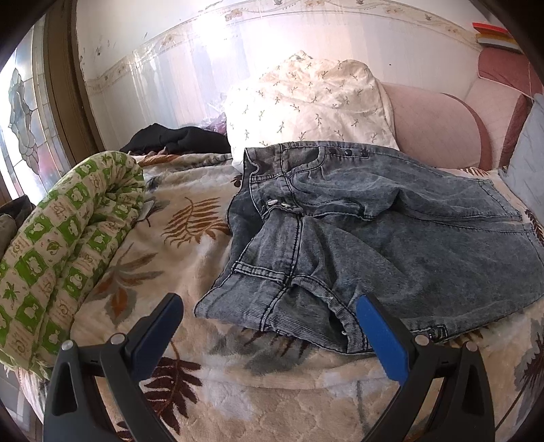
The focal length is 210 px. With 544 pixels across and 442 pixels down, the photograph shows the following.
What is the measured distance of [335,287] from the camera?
0.19m

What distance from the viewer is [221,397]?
0.13 metres

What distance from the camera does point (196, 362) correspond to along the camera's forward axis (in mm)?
158

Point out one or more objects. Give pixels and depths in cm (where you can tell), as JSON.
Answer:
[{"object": "leaf-patterned blanket", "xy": [177, 238], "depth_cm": 30.5}, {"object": "rolled green-and-cream quilt", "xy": [58, 245]}, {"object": "floral pillow", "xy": [306, 105], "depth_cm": 35.8}]

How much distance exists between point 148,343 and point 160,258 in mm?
235

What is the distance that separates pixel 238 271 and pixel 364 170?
0.910 ft

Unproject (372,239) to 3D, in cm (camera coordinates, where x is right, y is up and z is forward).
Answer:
(13.3, -0.9, 24.5)

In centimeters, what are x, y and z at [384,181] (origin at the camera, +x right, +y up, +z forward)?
(16.6, 7.3, 25.9)

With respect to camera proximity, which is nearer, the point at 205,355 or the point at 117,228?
the point at 205,355

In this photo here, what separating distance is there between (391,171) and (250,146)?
0.29 m

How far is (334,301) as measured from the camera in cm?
17.1

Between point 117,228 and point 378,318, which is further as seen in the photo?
point 117,228

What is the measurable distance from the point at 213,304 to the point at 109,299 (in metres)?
0.17

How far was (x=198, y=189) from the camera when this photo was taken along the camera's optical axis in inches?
16.68

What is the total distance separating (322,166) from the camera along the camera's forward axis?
336 millimetres

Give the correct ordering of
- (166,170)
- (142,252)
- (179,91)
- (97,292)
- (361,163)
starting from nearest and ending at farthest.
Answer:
(97,292), (142,252), (361,163), (166,170), (179,91)

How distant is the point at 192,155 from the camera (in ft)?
1.57

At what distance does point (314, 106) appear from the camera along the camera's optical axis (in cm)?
35.4
